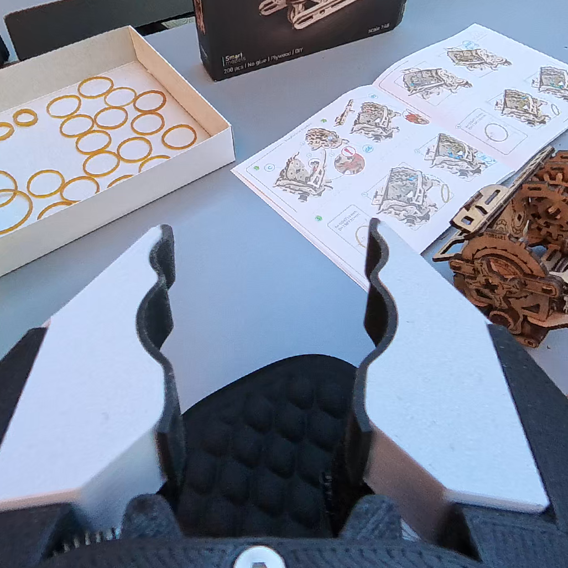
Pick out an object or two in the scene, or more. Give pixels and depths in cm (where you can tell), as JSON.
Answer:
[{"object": "partly built brown wooden model", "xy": [541, 245]}, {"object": "grey table", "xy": [259, 274], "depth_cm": 28.1}, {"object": "open instruction booklet", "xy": [420, 142], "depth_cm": 33.3}]

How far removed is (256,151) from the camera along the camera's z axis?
1.111 ft

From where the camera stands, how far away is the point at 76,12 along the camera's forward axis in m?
0.45

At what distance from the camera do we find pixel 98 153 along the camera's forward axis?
33.7 centimetres

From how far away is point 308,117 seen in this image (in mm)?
359

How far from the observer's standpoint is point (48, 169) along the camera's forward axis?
1.078 ft

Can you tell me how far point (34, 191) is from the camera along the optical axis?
0.32 metres

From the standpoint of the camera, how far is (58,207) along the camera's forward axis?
1.012ft

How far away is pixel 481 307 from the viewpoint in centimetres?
25.0
